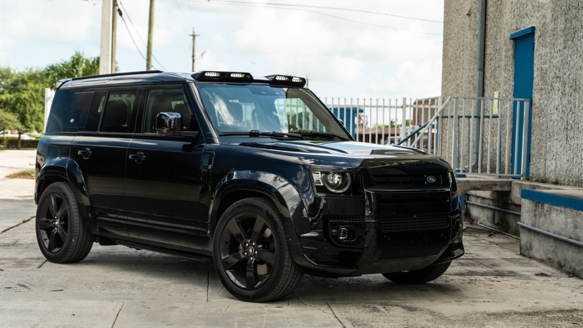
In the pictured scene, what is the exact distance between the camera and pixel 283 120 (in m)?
6.50

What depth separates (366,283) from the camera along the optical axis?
6.61m

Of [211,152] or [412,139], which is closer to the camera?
[211,152]

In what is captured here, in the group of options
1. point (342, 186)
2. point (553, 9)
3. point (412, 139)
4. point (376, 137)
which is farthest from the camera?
point (412, 139)

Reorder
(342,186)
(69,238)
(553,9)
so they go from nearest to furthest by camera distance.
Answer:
(342,186) < (69,238) < (553,9)

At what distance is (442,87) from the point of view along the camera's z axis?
15320mm

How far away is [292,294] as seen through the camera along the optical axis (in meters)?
5.86

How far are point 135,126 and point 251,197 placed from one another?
1.88 m

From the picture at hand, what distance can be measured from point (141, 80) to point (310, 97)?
172 cm

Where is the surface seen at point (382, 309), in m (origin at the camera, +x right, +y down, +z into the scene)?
(0.71, 1.14, 5.48)

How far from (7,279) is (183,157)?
206 centimetres

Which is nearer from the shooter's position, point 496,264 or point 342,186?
point 342,186

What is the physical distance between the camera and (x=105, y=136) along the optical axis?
7.17 meters

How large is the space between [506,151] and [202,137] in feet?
19.6

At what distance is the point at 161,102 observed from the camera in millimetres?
6707

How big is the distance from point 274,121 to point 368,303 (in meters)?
1.88

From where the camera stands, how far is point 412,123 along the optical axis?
19.3m

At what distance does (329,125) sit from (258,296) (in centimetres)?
213

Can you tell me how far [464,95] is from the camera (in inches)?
549

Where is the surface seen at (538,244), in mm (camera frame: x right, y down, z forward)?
(2900, 946, 8195)

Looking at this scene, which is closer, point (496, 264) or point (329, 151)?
point (329, 151)

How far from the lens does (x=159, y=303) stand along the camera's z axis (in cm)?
558

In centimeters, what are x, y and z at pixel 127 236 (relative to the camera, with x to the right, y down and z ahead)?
(-160, 71, 682)
